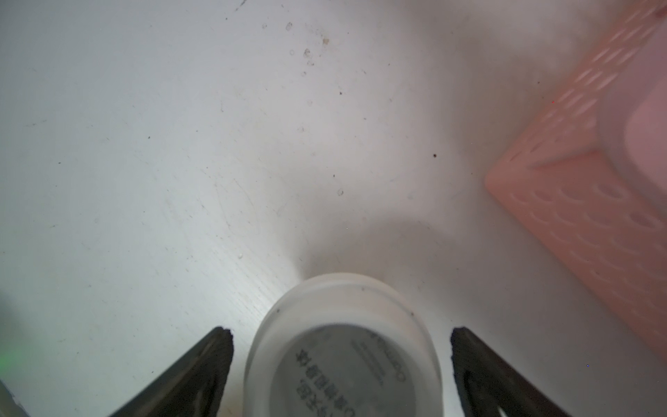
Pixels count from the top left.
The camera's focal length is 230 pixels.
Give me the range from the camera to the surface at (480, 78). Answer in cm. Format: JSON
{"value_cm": 15.4}
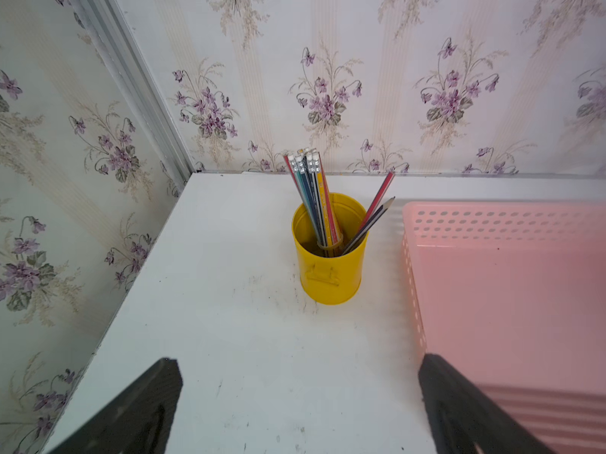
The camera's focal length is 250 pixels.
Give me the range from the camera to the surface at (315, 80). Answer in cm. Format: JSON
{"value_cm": 43.5}
